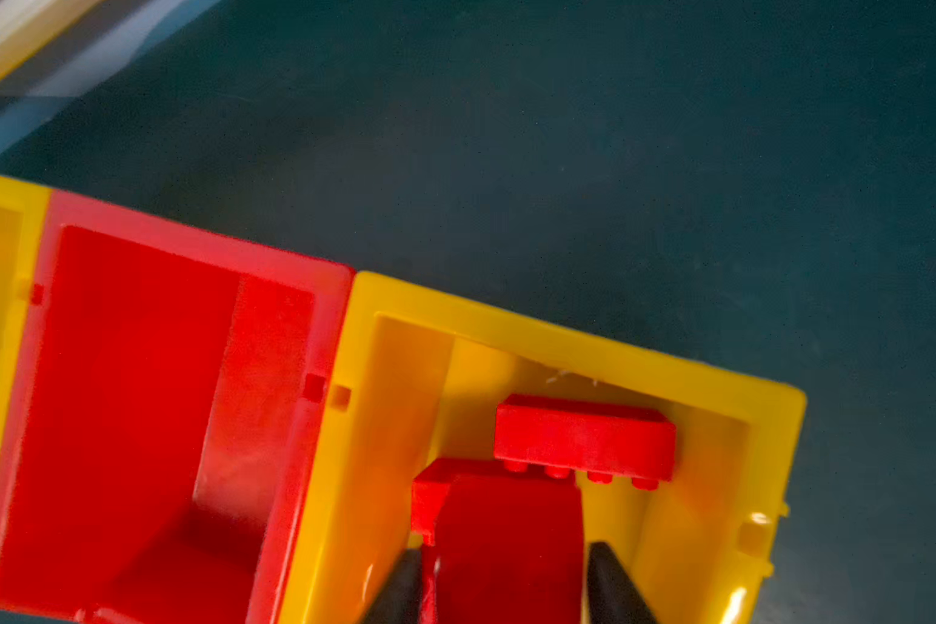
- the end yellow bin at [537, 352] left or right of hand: Right
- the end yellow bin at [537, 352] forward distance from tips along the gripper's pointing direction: 1.3 inches
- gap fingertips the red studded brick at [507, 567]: 0.4 inches
